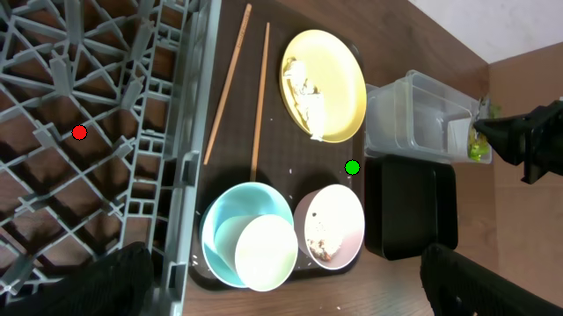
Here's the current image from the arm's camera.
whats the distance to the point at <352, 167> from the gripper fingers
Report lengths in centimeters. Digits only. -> 42.7
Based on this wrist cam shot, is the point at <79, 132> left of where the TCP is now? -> Yes.
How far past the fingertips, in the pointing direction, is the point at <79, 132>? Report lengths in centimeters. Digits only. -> 19.2
